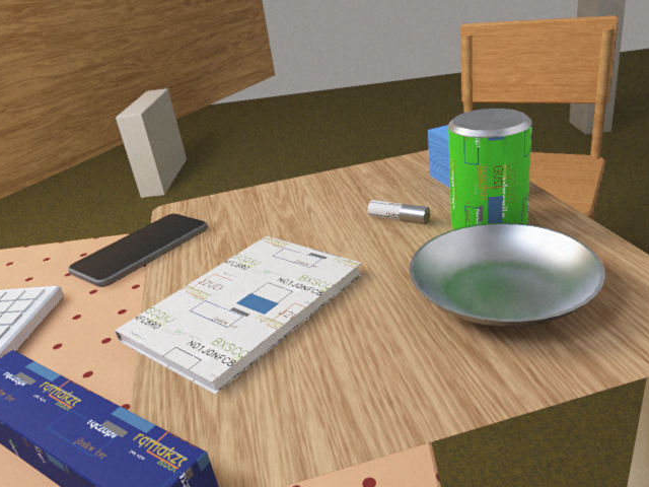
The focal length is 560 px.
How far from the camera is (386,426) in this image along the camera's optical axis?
1.143ft

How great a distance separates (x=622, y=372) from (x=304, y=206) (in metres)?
0.393

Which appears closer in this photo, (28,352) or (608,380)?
(608,380)

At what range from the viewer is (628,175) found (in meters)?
2.559

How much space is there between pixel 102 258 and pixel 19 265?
0.351 ft

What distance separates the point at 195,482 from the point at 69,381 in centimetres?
12.8

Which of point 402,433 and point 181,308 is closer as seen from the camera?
point 402,433

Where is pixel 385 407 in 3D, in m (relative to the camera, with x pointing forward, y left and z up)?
(0.363, -0.040, -0.106)

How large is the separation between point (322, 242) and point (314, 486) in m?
0.291

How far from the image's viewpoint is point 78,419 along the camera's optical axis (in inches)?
13.50

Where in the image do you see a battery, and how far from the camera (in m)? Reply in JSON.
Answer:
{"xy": [399, 212], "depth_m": 0.582}

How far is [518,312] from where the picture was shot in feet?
1.386

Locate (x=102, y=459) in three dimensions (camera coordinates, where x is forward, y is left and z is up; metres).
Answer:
(0.312, 0.122, -0.118)

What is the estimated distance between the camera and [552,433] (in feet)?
4.416

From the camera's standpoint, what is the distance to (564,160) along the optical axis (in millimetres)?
1639

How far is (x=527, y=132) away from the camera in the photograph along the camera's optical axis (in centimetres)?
48.6

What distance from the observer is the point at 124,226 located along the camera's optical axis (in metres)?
2.808

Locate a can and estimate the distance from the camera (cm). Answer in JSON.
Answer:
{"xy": [490, 166], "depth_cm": 49.0}

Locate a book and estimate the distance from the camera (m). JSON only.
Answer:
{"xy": [237, 310], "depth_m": 0.463}

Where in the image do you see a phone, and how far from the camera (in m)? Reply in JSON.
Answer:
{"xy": [136, 250], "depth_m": 0.599}

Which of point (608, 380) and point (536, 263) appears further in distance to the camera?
point (536, 263)
